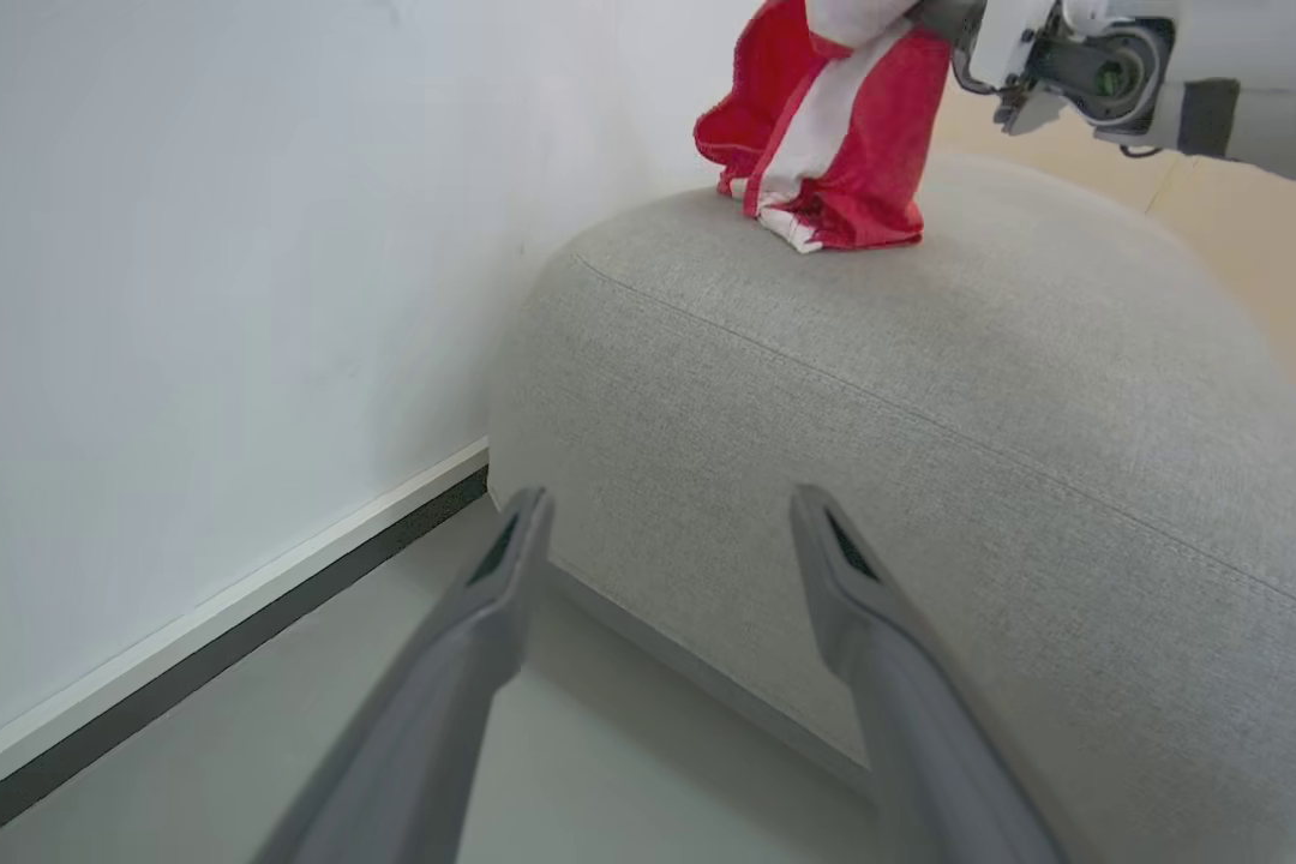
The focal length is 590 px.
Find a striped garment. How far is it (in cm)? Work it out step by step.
Location: (835, 144)
Opposite edges: (694, 127), (933, 127)
Span in the image = 933 - 694 = 239 px
Real span: about 15.3 cm
Distance = focal length * real span / span in the image = 590 * 15.3 / 239 = 37.8 cm
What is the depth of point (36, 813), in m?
0.341
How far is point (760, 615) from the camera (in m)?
0.359
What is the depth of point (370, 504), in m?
0.503
